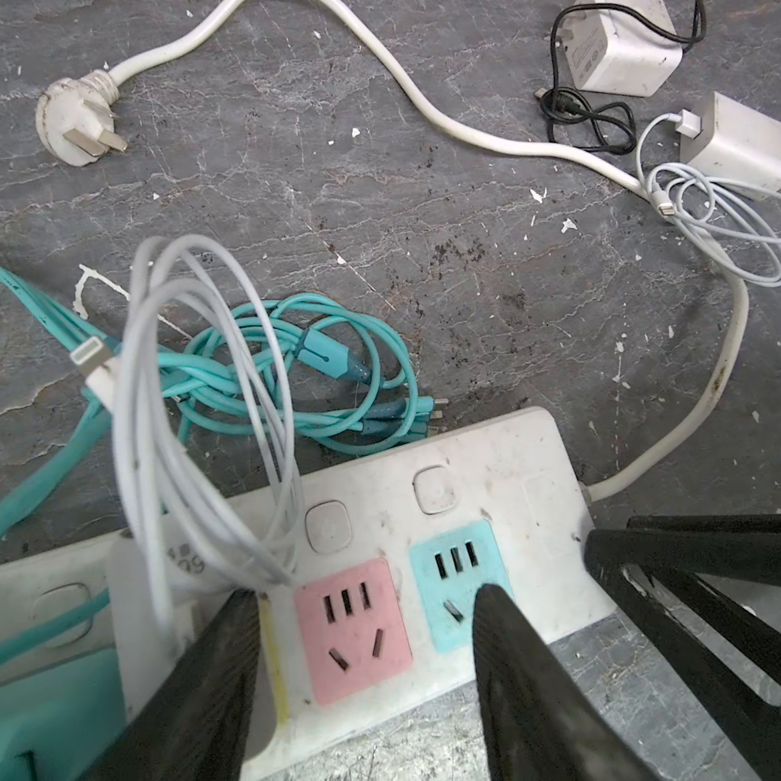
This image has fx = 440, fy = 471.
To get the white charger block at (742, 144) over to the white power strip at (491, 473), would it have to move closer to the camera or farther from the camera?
closer
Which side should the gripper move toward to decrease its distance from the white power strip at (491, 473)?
right
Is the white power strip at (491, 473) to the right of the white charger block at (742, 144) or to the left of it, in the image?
left
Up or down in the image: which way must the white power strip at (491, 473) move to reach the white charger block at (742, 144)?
up
